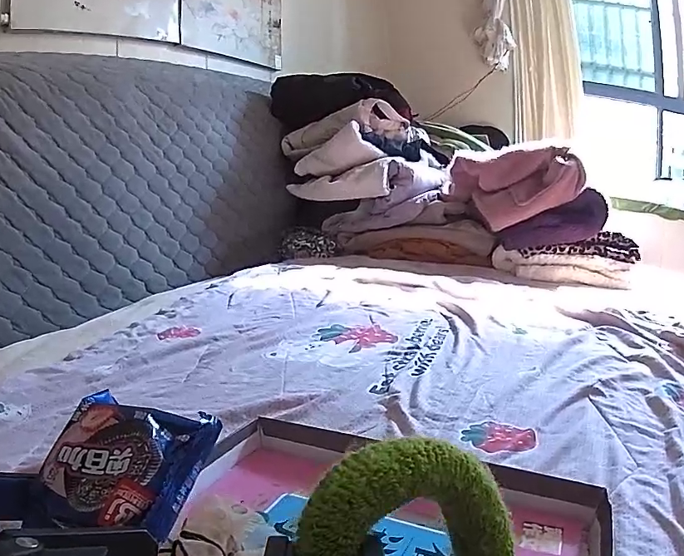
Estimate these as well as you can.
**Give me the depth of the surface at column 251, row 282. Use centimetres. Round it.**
101 centimetres

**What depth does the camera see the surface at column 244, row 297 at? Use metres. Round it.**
0.92 metres

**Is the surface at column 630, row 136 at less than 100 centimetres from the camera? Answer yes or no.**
No

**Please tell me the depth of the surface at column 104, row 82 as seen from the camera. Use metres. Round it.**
0.99 metres

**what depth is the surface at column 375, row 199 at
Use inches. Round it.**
55 inches

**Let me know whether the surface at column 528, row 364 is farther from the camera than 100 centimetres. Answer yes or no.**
No

